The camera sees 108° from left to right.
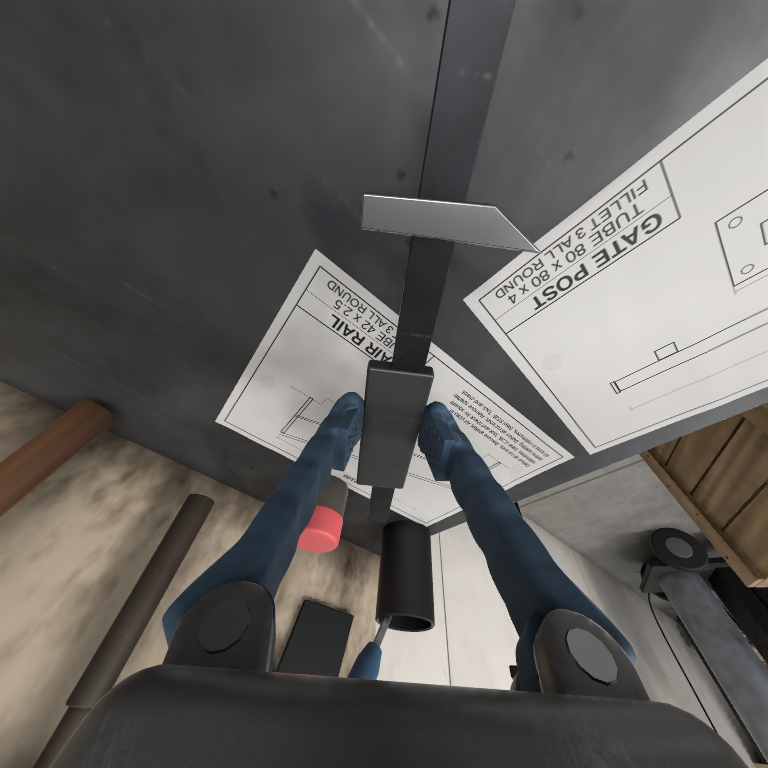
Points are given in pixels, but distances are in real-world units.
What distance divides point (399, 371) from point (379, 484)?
0.345ft

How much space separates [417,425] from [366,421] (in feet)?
0.104

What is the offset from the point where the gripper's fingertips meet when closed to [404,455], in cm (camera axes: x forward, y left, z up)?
(1.4, -0.9, -2.6)

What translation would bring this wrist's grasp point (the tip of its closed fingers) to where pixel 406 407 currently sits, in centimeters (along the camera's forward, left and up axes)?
(-1.2, -0.8, 1.0)

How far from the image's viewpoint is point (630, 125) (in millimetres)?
133

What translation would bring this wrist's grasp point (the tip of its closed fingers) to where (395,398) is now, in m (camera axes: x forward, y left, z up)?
(-0.016, -0.002, 0.015)

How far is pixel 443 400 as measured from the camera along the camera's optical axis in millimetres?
244

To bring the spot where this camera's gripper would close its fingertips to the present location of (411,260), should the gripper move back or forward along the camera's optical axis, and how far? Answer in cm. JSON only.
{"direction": "back", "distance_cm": 5.8}

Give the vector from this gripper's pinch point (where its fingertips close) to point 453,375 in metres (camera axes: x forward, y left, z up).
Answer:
(0.052, -0.052, 0.030)

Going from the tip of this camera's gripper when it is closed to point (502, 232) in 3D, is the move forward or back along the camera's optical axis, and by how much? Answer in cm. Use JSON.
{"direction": "back", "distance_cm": 6.7}

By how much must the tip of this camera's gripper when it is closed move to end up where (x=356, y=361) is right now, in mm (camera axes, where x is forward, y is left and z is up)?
(51, 27, 42)

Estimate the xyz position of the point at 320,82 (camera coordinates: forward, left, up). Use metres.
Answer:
(0.132, 0.030, 0.144)

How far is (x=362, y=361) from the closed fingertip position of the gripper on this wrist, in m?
0.069

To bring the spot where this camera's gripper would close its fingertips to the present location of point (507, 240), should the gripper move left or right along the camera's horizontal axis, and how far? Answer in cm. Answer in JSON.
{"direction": "right", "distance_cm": 4.4}

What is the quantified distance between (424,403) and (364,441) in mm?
50

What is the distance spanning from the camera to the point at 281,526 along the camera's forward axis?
0.270 feet

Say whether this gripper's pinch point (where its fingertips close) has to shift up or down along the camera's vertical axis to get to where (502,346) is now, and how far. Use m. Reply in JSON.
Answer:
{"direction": "up", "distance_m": 0.052}

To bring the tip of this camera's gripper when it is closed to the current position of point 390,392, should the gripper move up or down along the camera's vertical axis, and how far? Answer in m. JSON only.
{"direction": "up", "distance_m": 0.019}

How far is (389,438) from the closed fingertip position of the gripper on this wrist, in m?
0.013

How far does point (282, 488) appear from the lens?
9.7 cm
